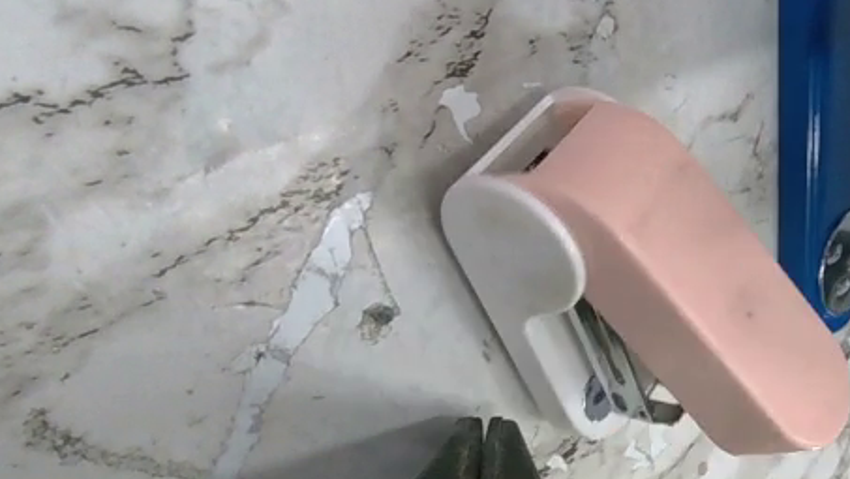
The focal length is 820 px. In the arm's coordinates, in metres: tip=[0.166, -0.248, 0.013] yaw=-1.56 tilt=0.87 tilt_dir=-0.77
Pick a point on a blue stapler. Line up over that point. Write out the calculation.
Blue stapler: pixel (835, 32)
Going straight down, the gripper lands at: (472, 428)
Gap right in the image ≈ 0.093 m
Gap up in the image ≈ 0.073 m
Image right, in the arm's axes = (cos(yaw), sin(yaw)) = (cos(-1.56), sin(-1.56)) = (0.011, -1.000)
Image up, in the arm's axes = (-sin(yaw), cos(yaw)) = (1.000, 0.011)
Move = gap right * image right + gap up * image up = 0.093 * (0.011, -1.000) + 0.073 * (1.000, 0.011) = (0.074, -0.092) m
Target = tip + move = (0.166, -0.248) + (0.074, -0.092) = (0.240, -0.340) m
Distance to move = sqrt(0.074^2 + (-0.092)^2) = 0.118 m
Lined up to begin with (within 0.02 m)? 0.118 >= 0.02, so no
